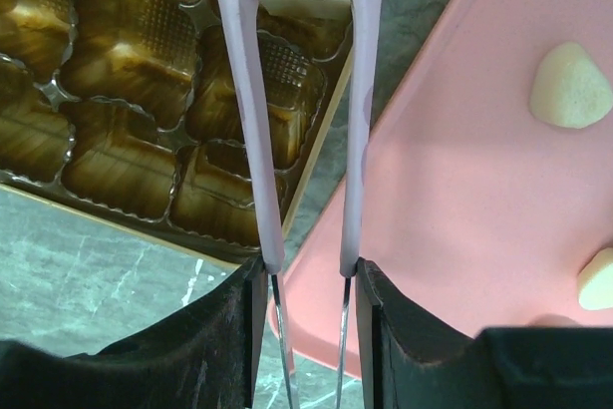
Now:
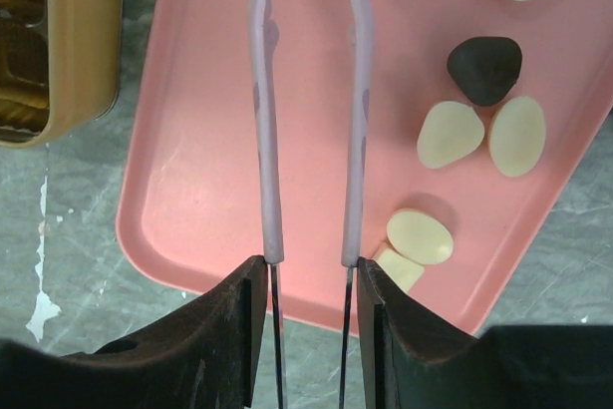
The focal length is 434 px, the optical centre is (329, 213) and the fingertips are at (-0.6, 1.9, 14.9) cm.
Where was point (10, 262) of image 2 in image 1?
[155, 304]
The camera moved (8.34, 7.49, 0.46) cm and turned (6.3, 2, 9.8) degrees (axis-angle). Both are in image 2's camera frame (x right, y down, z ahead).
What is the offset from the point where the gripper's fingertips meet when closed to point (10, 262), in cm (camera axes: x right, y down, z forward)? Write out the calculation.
Same point in image 1: (155, 304)
Lens distortion: small
With the camera's turn undone = (155, 304) rotated by (-6.3, -2, -9.8) degrees = (154, 388)
Disparity in x = 154 - 10 = 144 px
Pixels from centre = 154 - 329 = -175 px
Depth = (focal length * move right - pixels from centre * move ahead) / disparity = (434 * 8.34 - (-175) * 0.46) / 144 = (3619.56 - (-80.5)) / 144 = 3700.06 / 144 = 25.7 cm
Right of the camera: about -19.2 cm
Down from the camera: about 3.0 cm
From the fingertips = (right, down, depth) - fingertips = (-19.2, 3.0, 25.7) - (-0.6, 1.9, 14.9) = (-18.6, 1.1, 10.8) cm
Would closing now pinch that exact spot? no
